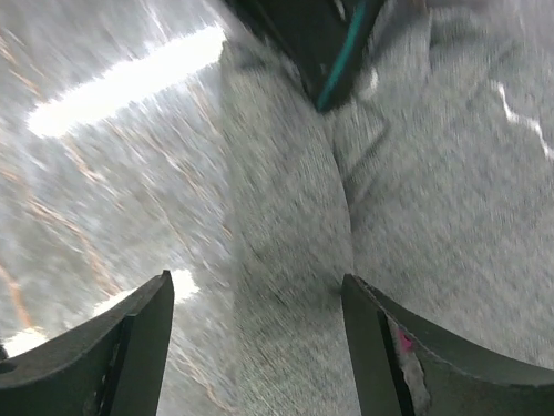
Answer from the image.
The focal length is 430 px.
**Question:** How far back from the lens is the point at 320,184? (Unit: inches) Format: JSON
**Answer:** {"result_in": 6.2}

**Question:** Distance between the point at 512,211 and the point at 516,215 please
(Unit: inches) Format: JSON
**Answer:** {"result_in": 0.1}

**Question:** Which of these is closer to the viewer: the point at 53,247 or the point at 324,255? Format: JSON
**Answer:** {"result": "point at 324,255"}

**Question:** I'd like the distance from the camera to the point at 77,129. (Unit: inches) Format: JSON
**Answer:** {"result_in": 7.1}

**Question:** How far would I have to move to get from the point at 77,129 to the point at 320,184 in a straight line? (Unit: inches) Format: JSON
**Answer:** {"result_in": 4.2}

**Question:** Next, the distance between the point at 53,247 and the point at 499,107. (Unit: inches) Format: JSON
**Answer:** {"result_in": 7.8}

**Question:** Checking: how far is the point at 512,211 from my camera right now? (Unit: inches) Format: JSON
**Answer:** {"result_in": 7.3}

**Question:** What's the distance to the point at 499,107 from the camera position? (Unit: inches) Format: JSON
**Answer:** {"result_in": 7.0}

